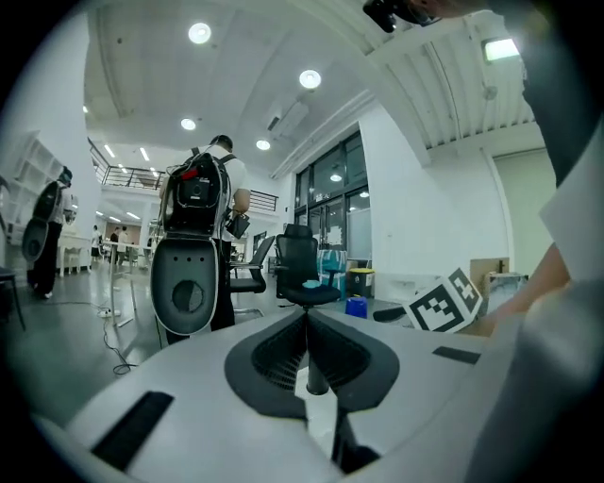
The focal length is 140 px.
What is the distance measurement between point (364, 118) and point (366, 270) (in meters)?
3.848

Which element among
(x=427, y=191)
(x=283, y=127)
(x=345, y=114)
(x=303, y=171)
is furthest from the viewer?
(x=303, y=171)

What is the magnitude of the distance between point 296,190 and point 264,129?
8.794ft

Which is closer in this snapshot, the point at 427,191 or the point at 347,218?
the point at 427,191

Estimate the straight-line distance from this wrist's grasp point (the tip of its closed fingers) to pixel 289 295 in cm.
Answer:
108.2

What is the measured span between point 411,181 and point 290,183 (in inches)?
181.69

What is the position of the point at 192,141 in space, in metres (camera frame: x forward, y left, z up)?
(4.125, 4.358, 3.906)

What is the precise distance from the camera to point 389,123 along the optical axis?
239.2 centimetres

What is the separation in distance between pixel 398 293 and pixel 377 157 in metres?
2.843

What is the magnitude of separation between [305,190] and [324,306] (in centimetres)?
451.8

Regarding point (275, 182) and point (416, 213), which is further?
point (275, 182)

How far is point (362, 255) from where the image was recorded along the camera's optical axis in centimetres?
330.5

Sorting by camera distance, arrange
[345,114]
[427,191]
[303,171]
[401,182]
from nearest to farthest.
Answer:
[427,191], [401,182], [345,114], [303,171]

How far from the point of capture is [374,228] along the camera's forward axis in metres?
2.747

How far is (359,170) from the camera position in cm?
357.1

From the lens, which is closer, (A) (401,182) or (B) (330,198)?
(A) (401,182)

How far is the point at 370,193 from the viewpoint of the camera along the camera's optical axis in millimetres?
2842

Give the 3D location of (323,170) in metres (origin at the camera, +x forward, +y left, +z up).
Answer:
(4.730, -0.700, 2.496)

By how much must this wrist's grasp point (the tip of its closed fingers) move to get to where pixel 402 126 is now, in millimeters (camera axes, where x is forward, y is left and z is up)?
(1176, -1231, 1480)

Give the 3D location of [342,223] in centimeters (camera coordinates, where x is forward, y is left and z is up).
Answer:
(380.7, -105.6, 48.0)

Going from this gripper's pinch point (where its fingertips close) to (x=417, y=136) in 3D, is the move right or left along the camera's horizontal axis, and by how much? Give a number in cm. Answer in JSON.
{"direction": "right", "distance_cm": 158.0}

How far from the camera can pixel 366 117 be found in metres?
2.871

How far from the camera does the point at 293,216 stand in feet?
18.517

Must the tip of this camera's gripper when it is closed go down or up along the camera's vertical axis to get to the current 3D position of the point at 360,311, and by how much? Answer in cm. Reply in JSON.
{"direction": "down", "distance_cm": 9.8}

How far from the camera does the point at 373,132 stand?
108.10 inches

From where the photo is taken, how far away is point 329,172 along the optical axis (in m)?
4.451

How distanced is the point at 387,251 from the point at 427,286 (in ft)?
3.094
